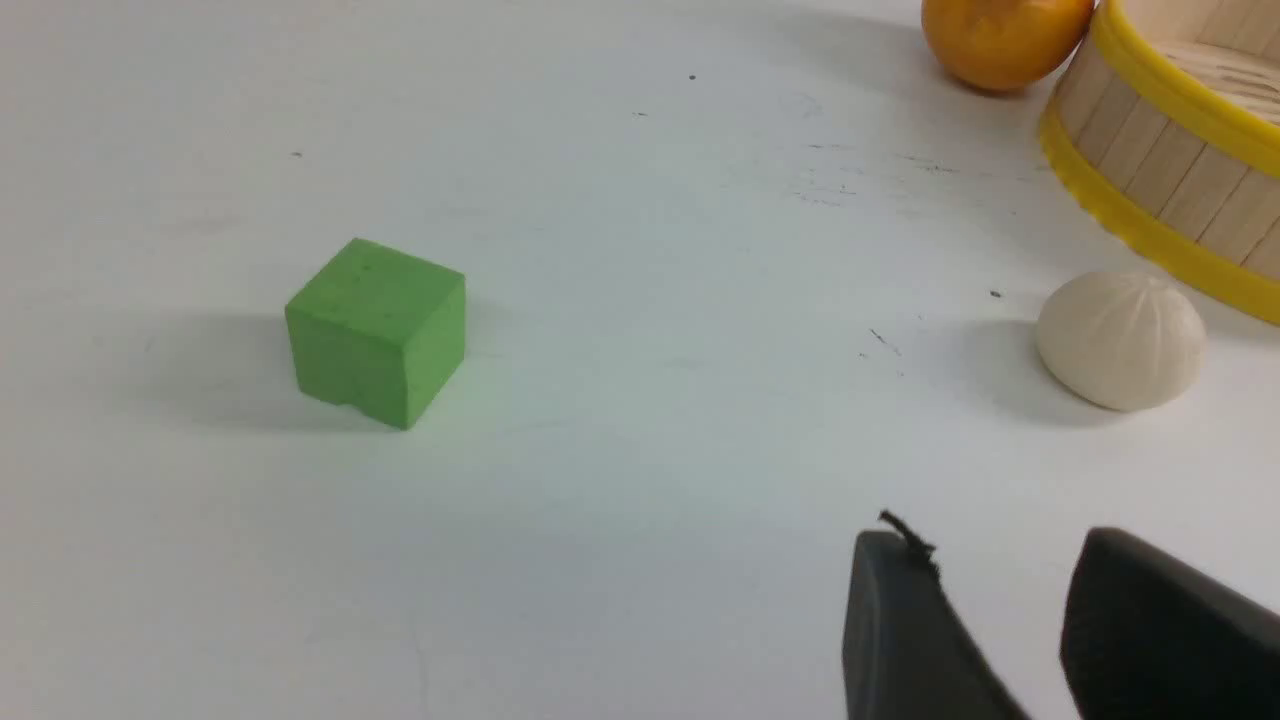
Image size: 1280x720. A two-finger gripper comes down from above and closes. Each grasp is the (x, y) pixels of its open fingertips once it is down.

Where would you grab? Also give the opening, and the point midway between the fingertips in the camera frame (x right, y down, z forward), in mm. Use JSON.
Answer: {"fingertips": [[266, 328], [501, 393]], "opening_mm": 72, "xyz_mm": [-77, -3, 265]}

